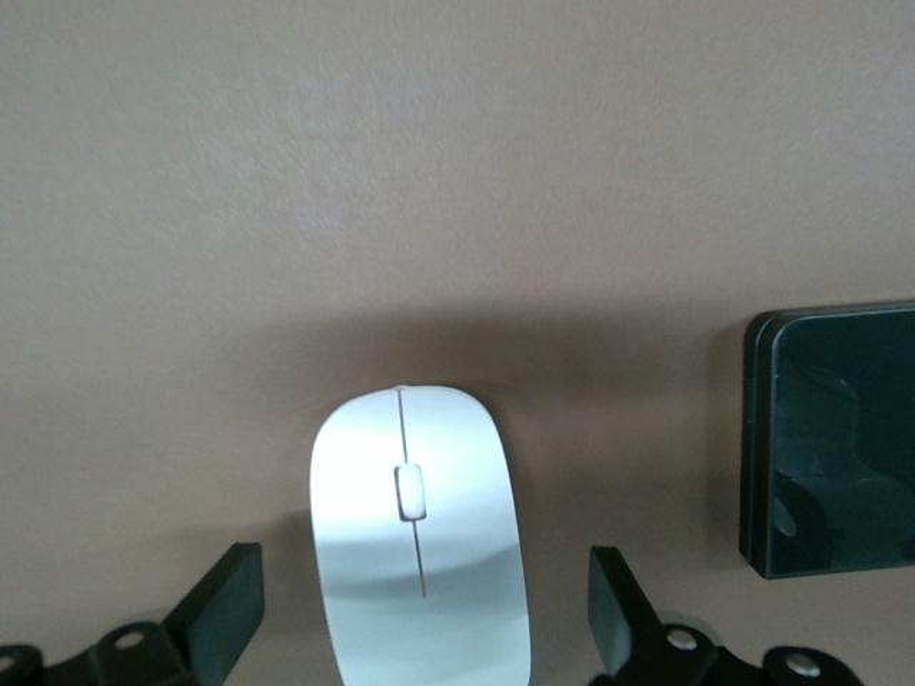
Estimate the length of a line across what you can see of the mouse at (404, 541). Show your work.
Actual size ≈ 5.8 cm
Endpoints: (316, 552), (518, 529)
Size in pixels = √((518 - 316)² + (552 - 529)²) = 203 px
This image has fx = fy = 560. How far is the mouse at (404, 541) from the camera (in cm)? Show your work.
Distance = focal length × actual size / size in pixels = 560 × 5.8 / 203 = 16.0 cm
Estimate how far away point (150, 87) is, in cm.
15.5
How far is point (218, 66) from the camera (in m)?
0.155
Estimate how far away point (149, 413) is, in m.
0.171
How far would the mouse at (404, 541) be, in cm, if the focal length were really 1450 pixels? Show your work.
Distance = focal length × actual size / size in pixels = 1450 × 5.8 / 203 = 41.4 cm
